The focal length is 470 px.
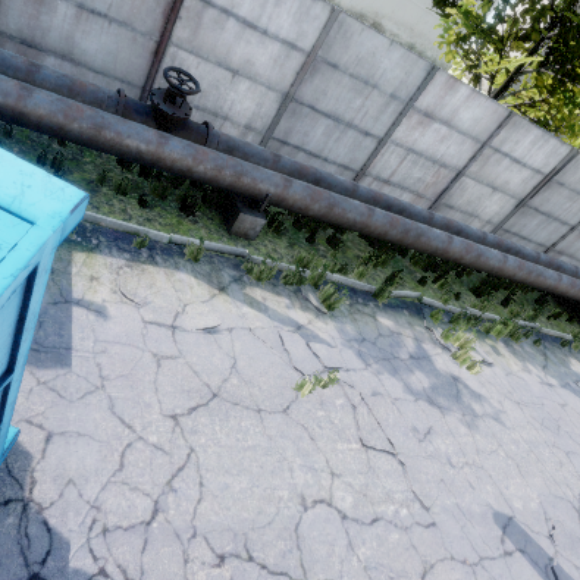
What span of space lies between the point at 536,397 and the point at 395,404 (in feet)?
14.6

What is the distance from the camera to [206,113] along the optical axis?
1005 centimetres

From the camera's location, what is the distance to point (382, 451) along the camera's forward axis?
658cm

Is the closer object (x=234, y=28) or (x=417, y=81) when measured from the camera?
(x=234, y=28)

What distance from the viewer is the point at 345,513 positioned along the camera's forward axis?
17.9 ft

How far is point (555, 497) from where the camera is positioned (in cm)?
804

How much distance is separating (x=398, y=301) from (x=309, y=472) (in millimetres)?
5477

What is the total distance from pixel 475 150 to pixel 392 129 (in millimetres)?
2769

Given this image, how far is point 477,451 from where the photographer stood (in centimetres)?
781

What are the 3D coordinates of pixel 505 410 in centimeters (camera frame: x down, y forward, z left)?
(224, 928, -390)

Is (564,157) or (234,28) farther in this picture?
(564,157)

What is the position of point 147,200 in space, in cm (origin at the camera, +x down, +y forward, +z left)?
(-158, 803, 254)

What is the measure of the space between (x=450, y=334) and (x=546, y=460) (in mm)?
2670

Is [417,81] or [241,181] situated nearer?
[241,181]

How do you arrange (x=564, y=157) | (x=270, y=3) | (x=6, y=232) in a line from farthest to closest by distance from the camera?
1. (x=564, y=157)
2. (x=270, y=3)
3. (x=6, y=232)

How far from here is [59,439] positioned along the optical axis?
4.18m

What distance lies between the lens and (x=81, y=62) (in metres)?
8.52

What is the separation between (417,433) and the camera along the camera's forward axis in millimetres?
7297

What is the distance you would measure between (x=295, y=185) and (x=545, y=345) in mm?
8350

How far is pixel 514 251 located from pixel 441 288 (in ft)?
9.64

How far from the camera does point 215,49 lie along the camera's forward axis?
30.2 feet

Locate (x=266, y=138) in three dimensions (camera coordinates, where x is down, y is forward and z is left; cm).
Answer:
(-347, 1090, 61)

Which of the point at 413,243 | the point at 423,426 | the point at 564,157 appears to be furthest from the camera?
the point at 564,157
